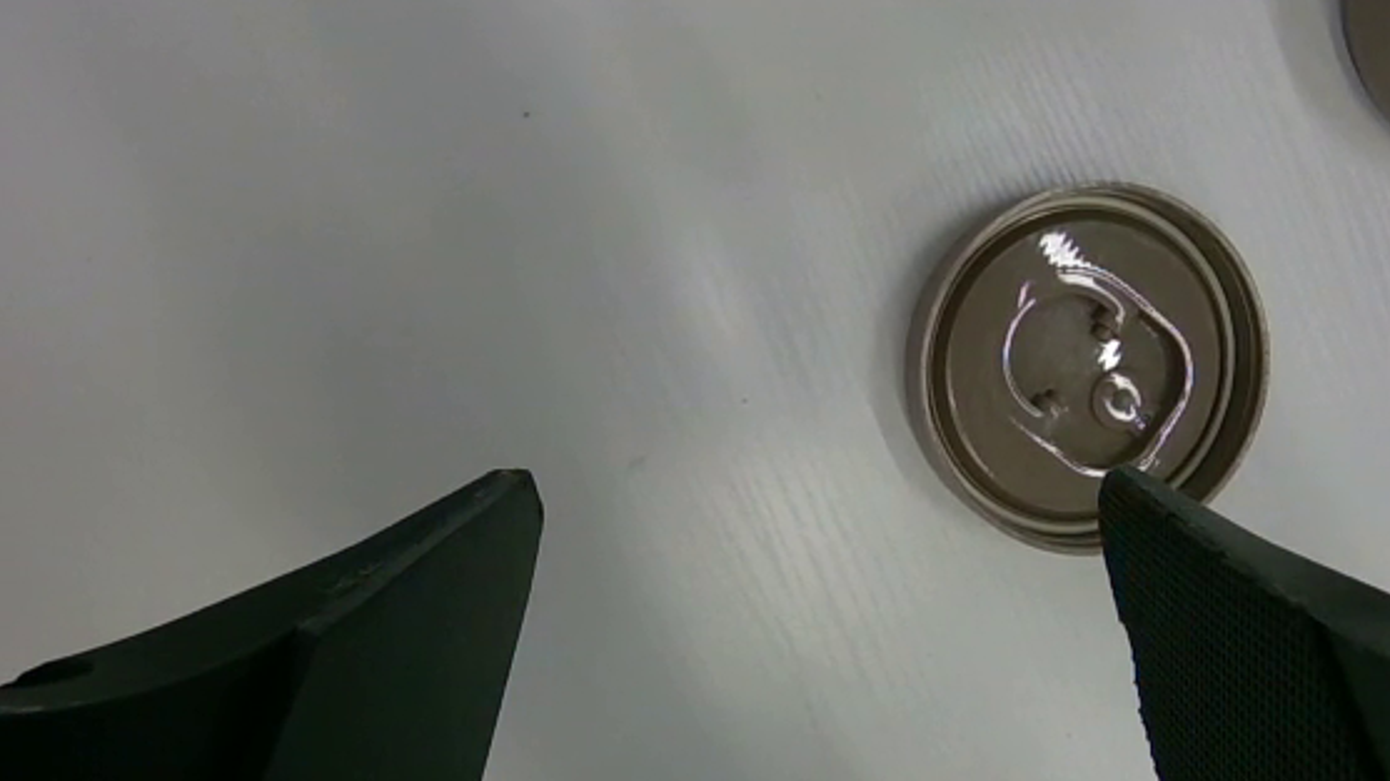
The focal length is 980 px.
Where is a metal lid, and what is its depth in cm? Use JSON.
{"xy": [1086, 335], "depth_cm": 30.9}
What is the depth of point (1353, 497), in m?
0.339
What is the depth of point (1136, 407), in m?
0.314
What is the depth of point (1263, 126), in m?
0.318
